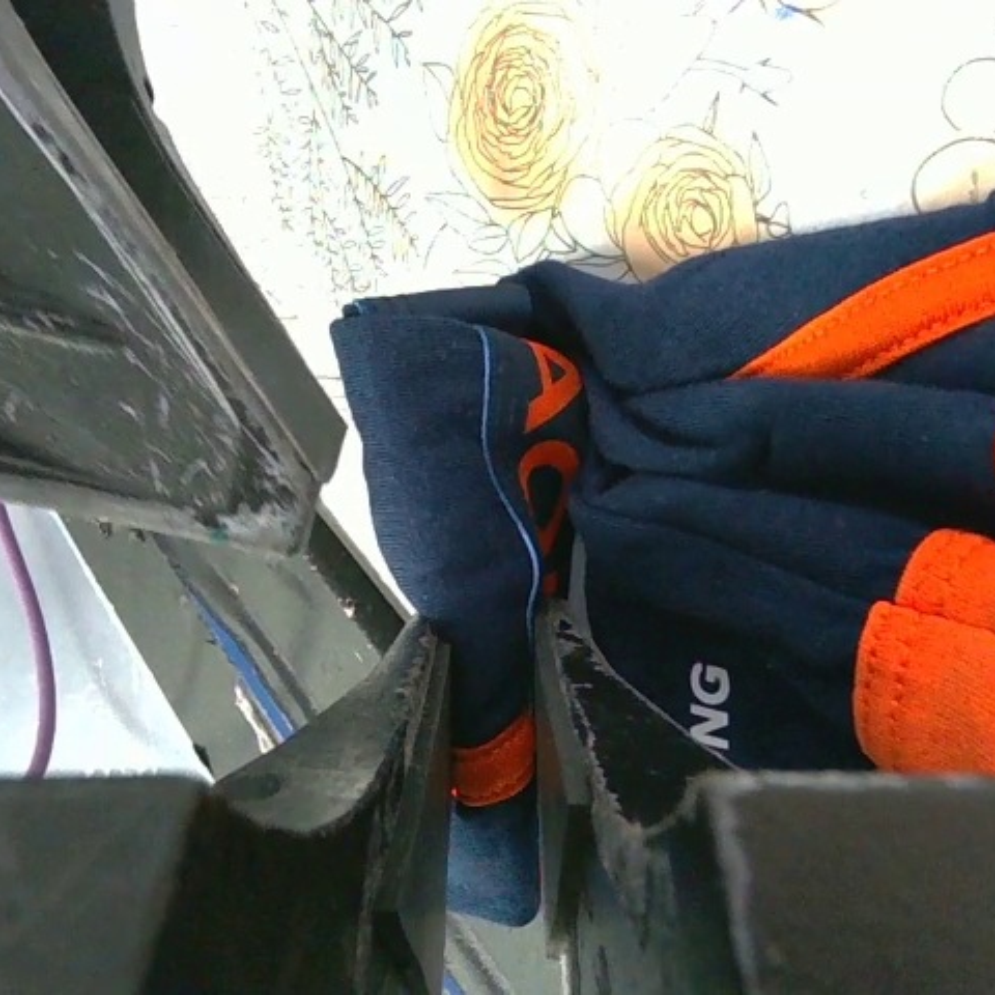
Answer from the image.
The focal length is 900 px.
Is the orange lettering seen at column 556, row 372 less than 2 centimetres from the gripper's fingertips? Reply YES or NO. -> NO
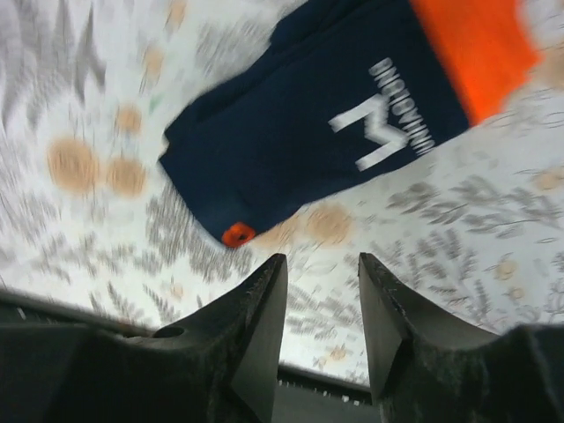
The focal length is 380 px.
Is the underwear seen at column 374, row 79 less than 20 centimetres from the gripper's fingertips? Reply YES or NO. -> YES
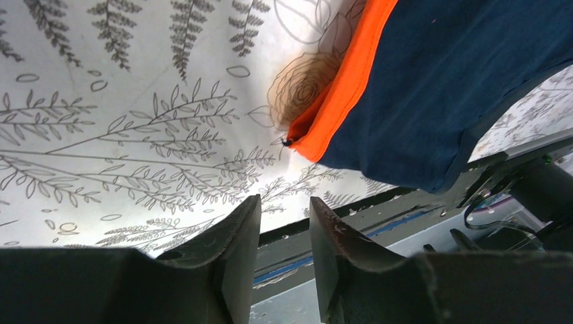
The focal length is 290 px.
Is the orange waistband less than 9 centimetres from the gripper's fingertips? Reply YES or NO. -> YES
